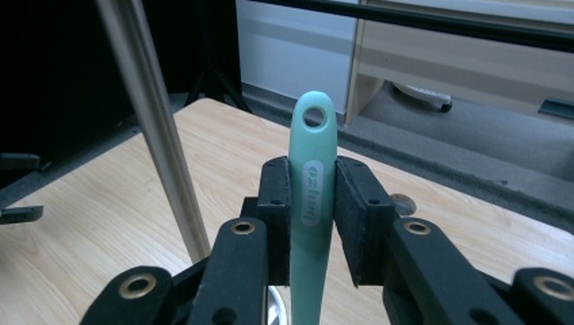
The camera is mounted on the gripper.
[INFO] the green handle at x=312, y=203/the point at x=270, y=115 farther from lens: point at x=270, y=115
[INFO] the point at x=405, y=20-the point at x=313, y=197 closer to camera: point at x=313, y=197
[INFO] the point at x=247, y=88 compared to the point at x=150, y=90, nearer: point at x=150, y=90
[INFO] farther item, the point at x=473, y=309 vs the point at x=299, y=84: point at x=299, y=84
